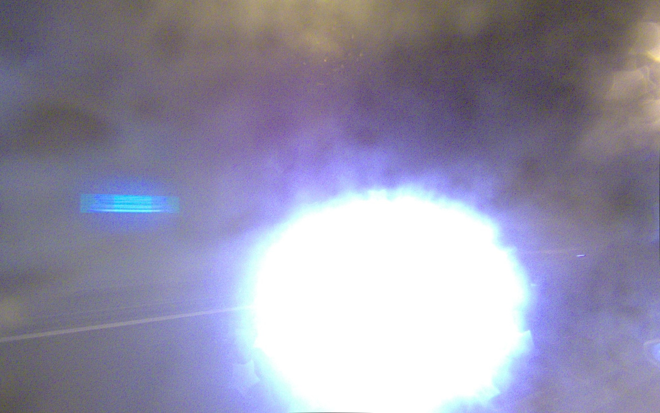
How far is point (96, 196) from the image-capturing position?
5.47 metres

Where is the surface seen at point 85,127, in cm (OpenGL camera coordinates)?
(-393, 125, -537)

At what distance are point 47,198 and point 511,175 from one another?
11845 millimetres

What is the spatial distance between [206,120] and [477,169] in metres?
7.86

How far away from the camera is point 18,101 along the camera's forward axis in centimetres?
494

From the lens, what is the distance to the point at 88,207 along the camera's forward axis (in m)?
5.37

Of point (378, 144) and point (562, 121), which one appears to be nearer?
point (378, 144)

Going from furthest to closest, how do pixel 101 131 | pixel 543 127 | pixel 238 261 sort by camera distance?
1. pixel 543 127
2. pixel 238 261
3. pixel 101 131

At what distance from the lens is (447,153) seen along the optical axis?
952cm

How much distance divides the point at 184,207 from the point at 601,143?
1536 centimetres

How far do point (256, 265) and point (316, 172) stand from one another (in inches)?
91.6

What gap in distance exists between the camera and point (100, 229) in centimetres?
545

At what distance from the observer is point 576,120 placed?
12.0 metres

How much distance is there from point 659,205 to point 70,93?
78.3 ft

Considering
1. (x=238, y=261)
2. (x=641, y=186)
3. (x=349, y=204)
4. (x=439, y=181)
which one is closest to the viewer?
(x=238, y=261)

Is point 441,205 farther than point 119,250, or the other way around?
point 441,205

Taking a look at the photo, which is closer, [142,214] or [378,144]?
[142,214]

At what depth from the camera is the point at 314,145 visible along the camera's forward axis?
745 cm

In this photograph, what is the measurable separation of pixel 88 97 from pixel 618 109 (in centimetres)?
1561

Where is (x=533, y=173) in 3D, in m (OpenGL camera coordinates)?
(6.99, 1.19, -11.78)

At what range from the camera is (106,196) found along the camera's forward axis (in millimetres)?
5521

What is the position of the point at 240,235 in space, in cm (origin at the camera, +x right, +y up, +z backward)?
(-180, -49, -661)

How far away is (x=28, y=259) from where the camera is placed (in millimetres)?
4957
